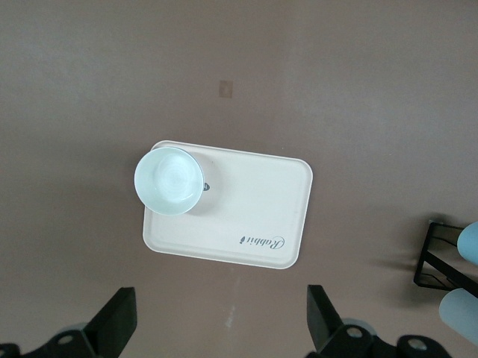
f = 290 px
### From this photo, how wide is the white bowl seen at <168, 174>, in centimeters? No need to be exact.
Just about 12 centimeters.

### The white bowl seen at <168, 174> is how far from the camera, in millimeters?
Roughly 532 millimeters.

